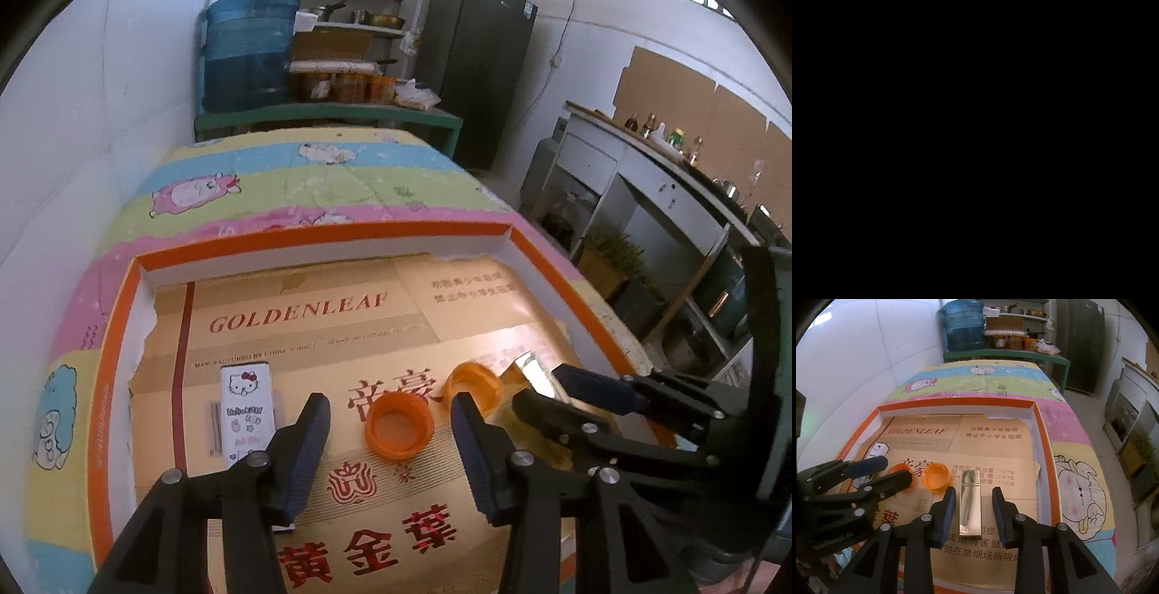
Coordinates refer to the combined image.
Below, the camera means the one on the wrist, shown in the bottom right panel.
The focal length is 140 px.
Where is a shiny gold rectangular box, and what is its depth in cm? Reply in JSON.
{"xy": [969, 501], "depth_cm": 11.1}
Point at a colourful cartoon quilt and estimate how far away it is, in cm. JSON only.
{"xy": [984, 378], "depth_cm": 33.7}
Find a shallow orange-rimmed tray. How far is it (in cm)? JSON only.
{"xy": [1044, 444], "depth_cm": 13.9}
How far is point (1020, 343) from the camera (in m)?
0.65
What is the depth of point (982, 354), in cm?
69.0
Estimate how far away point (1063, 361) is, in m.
0.59
